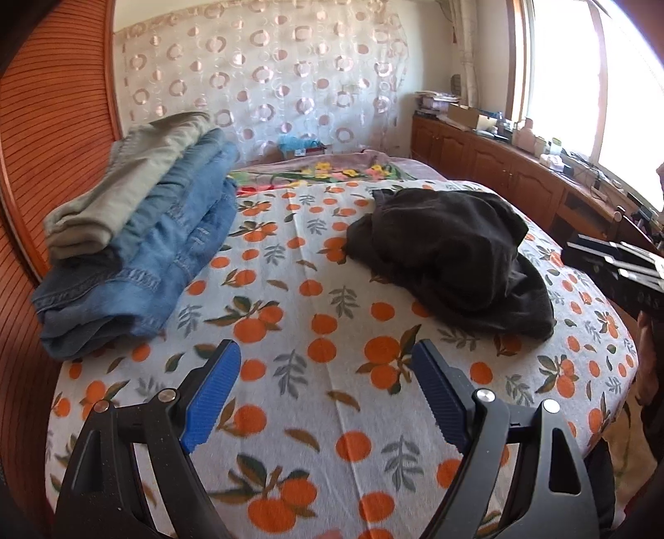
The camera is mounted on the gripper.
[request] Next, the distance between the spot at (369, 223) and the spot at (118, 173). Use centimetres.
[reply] 25.0 centimetres
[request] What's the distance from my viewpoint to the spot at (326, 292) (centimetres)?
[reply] 22.4 centimetres
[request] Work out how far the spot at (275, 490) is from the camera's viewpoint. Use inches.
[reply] 4.2 inches
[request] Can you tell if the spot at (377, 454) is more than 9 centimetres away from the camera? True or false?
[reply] true
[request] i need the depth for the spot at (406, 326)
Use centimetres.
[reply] 19.5 centimetres
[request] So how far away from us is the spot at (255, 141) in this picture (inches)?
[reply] 68.4 inches
